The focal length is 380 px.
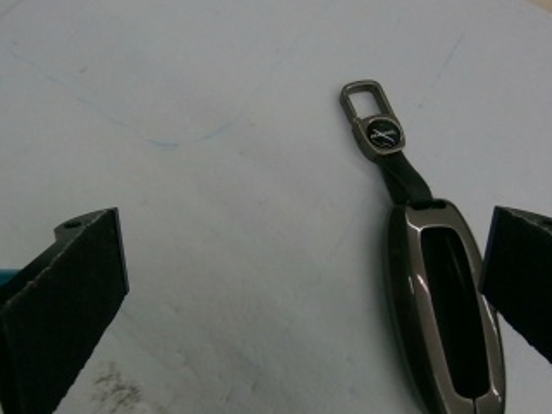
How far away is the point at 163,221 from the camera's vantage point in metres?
0.159

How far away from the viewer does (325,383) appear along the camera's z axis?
0.478ft

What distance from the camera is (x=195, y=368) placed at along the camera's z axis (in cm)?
14.2

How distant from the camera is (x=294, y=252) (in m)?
0.161

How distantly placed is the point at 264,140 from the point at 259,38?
6.0 cm

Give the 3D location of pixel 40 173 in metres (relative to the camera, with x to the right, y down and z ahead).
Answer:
(-0.103, -0.015, 0.159)

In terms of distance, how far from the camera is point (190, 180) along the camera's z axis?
16.6 cm

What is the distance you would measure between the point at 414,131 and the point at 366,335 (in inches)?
3.94

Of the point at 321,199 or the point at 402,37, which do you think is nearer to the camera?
the point at 321,199

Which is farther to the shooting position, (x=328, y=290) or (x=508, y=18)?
(x=508, y=18)

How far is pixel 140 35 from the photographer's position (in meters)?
0.188

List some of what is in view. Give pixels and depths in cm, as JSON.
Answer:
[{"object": "clasp", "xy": [366, 97], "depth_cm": 18.9}, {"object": "white mat", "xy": [240, 216], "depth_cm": 16.3}, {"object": "key fob", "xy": [445, 306], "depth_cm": 14.5}]

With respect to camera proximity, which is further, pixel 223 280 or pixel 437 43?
pixel 437 43

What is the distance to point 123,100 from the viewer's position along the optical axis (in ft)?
0.574

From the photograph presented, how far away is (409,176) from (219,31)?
120 millimetres

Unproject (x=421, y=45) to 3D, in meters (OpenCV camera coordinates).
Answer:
(0.079, -0.087, 0.205)

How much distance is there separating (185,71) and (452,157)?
0.137 meters

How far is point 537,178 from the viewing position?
0.610 feet
